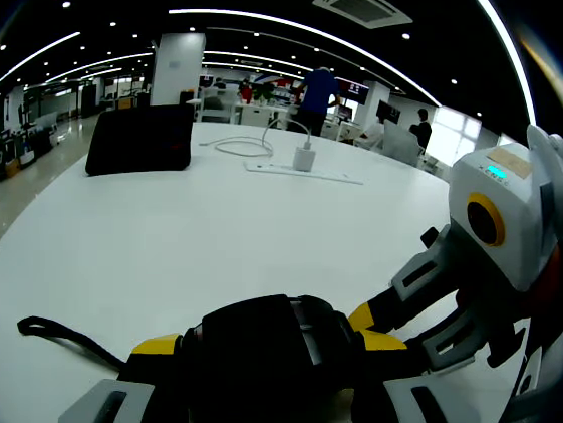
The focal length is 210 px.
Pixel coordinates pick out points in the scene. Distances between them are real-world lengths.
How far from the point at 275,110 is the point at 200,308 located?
349.6 cm

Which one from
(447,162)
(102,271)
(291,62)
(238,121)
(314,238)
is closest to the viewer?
(102,271)

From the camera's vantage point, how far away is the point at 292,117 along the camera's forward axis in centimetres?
311.2

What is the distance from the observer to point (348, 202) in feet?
1.295

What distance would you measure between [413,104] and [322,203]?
23.629 ft

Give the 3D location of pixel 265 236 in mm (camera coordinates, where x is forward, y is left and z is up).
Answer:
(251, 19, -30)

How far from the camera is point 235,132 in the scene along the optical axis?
29.77 inches

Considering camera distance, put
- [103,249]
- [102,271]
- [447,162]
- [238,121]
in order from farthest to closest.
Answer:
[447,162], [238,121], [103,249], [102,271]

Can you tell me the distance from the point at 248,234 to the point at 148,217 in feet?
0.435

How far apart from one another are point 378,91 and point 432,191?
637.3 centimetres

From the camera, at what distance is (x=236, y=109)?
2.986m

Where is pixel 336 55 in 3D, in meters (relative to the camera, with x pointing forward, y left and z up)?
(4.371, -1.448, 4.125)

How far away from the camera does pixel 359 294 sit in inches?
7.82

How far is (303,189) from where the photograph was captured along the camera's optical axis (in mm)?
399

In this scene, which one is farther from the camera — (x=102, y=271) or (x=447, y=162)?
(x=447, y=162)

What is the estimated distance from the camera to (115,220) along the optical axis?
212 mm

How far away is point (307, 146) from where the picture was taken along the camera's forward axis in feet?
1.513

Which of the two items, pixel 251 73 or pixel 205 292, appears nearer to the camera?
pixel 205 292

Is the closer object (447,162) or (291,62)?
(447,162)

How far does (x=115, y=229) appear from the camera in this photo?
0.200 m

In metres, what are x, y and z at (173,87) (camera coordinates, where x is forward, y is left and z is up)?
(4.276, 2.705, 3.231)

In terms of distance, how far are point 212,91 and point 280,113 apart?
118.3 centimetres

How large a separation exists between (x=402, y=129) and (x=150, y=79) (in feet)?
19.449
